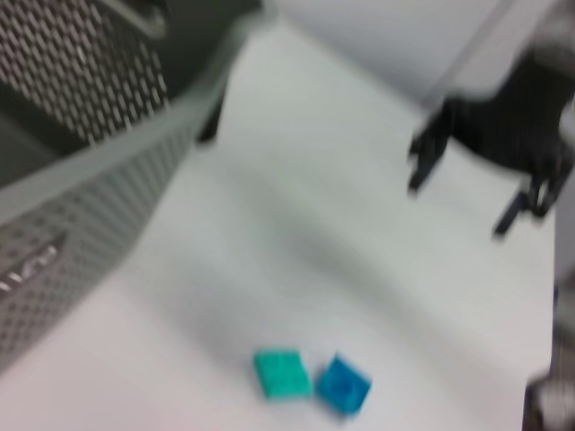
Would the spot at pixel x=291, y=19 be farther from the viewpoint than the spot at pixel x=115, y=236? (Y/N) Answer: Y
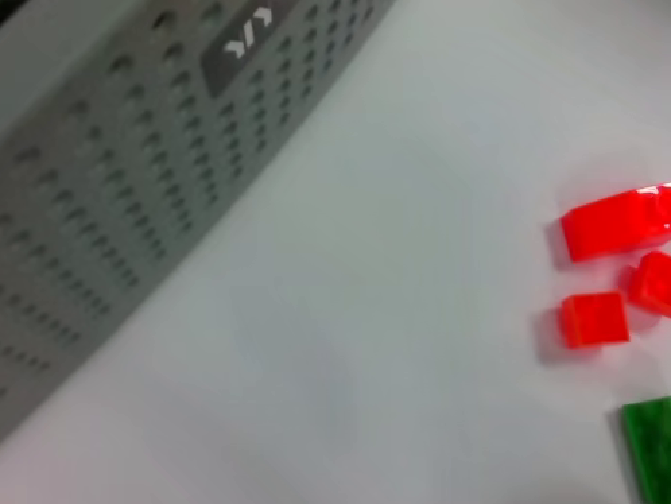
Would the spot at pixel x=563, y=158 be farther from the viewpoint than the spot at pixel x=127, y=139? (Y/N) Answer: Y
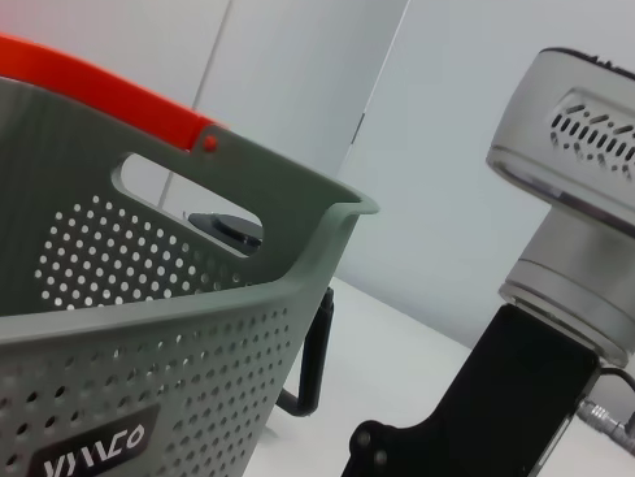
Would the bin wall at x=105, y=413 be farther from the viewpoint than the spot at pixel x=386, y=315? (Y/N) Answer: N
